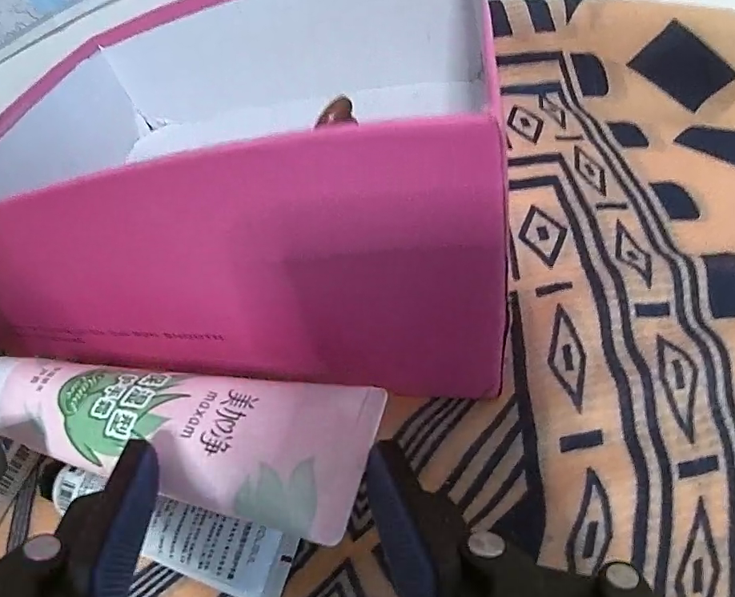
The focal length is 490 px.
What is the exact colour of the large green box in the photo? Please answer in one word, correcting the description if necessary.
Pink
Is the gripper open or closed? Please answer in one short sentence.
The gripper is open.
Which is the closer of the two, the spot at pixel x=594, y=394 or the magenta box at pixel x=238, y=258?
the magenta box at pixel x=238, y=258
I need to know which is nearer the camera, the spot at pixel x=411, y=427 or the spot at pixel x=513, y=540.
The spot at pixel x=513, y=540 is in front.
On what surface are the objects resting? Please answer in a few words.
An orange and dark blue patterned cloth
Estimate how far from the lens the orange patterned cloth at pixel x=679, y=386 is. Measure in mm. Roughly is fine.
It's about 145mm away.
